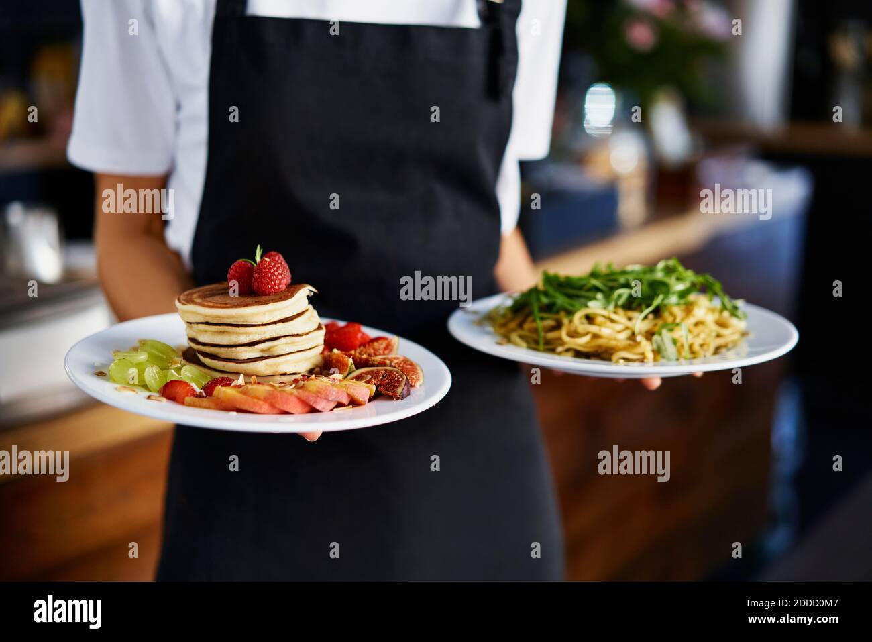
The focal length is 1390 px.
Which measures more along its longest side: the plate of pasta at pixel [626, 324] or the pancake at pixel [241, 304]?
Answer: the plate of pasta
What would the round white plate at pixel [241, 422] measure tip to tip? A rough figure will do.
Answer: about 25 centimetres
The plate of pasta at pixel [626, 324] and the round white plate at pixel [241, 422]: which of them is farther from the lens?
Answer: the plate of pasta
